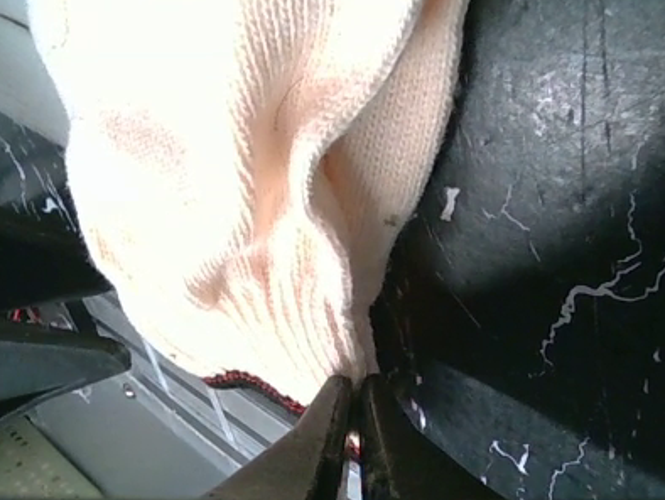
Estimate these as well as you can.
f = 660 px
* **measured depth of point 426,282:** 141 millimeters
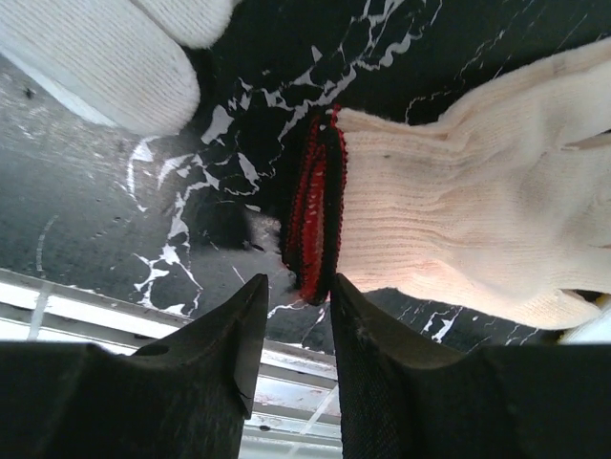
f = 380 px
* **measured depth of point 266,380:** 209 millimeters
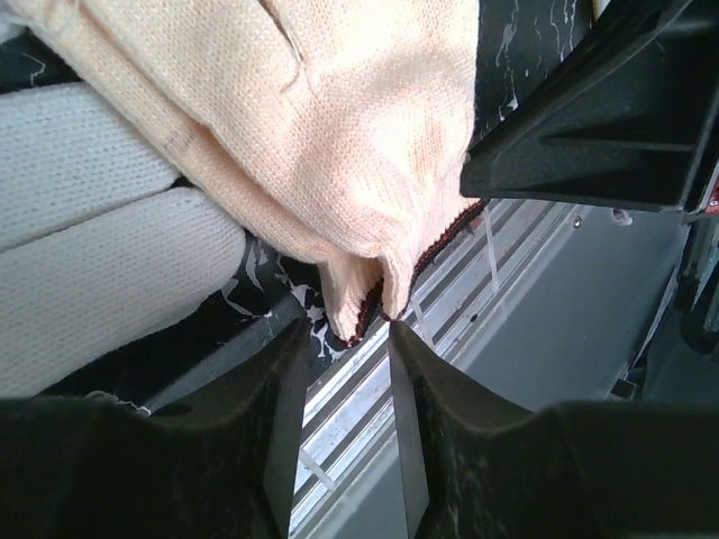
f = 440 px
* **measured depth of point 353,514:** 241 millimeters
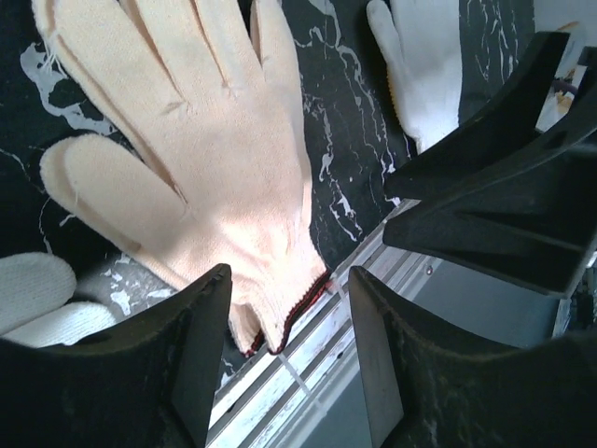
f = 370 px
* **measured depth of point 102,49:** 158 millimeters
